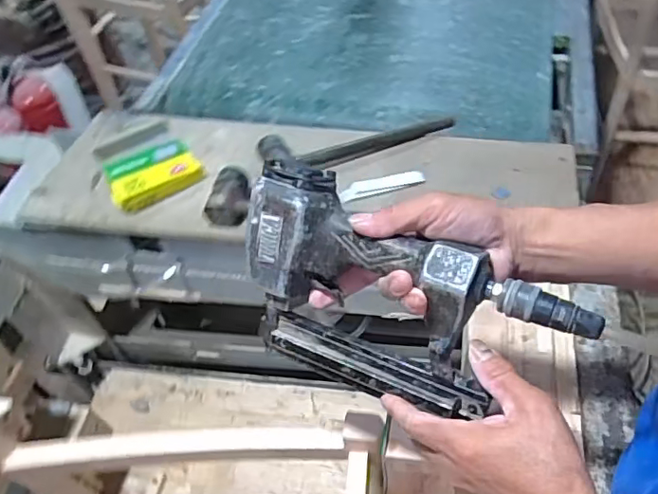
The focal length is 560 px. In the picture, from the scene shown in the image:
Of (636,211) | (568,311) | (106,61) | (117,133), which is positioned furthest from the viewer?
(106,61)

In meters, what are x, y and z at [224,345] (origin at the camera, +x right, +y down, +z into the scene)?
(-0.202, 0.200, 1.153)

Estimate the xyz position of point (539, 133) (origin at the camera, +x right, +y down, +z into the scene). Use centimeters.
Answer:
(43.3, -23.2, 112.2)

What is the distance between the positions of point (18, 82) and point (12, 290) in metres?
0.794

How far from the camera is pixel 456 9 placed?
1398 mm

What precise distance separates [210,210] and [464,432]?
1.815 feet

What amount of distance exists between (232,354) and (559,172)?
727 mm

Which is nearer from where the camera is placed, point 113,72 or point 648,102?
point 648,102

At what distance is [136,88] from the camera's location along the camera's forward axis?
89.18 inches

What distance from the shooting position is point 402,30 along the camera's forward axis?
1.354 meters

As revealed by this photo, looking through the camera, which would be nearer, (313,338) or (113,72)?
(313,338)

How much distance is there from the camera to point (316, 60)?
1.294m

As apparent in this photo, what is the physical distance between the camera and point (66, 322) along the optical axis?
111.3 cm

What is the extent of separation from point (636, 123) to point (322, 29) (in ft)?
4.175

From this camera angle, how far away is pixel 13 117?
156.3cm

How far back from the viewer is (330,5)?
4.787ft

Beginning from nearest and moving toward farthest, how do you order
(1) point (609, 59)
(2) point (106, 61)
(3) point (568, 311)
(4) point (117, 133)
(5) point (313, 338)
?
(3) point (568, 311), (5) point (313, 338), (4) point (117, 133), (1) point (609, 59), (2) point (106, 61)

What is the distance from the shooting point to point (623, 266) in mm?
405

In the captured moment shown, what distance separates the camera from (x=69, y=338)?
112.8cm

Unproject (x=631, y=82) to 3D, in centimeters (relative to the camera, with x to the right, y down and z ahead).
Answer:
(85.4, -46.1, 151.4)

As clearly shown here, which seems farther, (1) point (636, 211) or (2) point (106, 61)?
(2) point (106, 61)

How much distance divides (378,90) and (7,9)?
1.905 m

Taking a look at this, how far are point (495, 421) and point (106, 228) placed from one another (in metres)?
0.686
